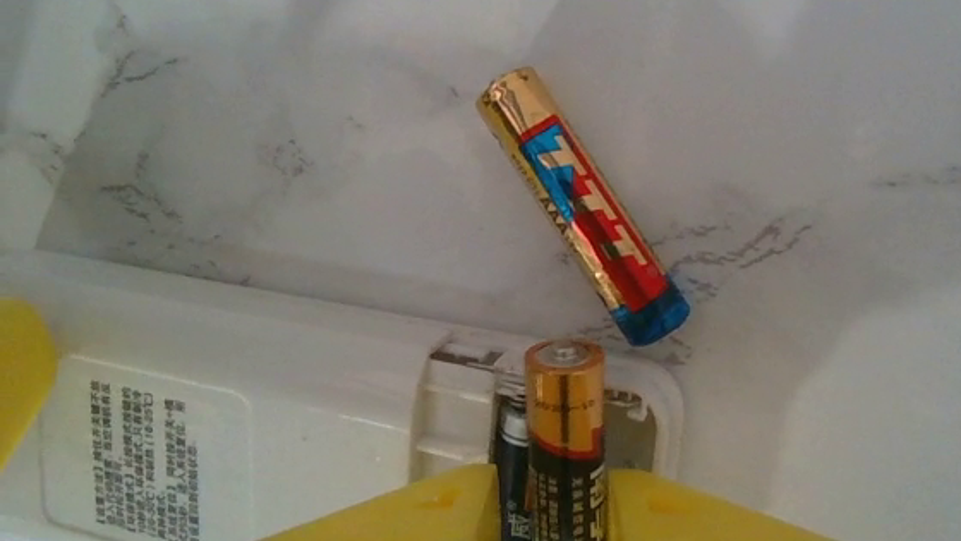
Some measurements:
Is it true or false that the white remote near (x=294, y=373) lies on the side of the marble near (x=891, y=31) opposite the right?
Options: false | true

true

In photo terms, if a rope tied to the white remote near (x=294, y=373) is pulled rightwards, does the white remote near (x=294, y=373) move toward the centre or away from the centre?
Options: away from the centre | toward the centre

toward the centre

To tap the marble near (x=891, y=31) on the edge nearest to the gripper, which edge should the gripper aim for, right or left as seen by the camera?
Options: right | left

left

